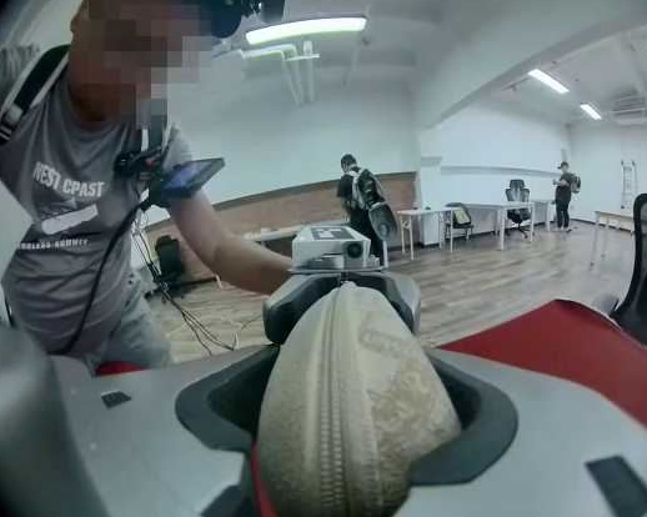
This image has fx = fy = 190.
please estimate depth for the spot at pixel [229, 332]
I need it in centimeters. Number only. 199.7
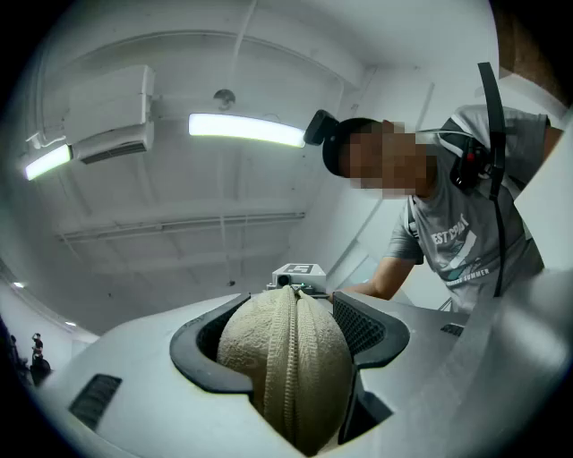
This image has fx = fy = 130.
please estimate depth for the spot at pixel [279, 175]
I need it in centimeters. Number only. 244.4
